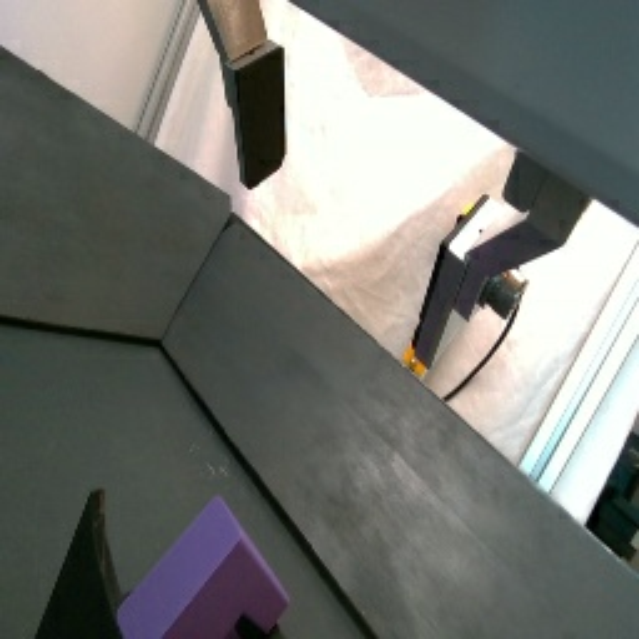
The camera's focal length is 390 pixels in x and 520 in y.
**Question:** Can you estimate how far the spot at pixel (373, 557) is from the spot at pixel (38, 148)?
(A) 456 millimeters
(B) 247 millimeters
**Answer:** (A) 456 millimeters

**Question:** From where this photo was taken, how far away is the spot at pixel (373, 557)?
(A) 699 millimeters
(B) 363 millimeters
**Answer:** (B) 363 millimeters

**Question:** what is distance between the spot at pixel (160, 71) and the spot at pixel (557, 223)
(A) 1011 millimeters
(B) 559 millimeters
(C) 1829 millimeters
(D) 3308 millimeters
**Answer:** (A) 1011 millimeters

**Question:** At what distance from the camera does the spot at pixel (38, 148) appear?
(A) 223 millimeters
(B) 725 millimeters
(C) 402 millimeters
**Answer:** (C) 402 millimeters

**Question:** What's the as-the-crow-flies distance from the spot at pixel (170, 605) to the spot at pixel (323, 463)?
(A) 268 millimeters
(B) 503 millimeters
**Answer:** (A) 268 millimeters

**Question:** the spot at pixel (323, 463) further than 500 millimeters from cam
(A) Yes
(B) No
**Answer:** (B) No

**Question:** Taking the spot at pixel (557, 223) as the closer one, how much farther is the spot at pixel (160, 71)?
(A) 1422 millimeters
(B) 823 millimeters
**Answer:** (B) 823 millimeters

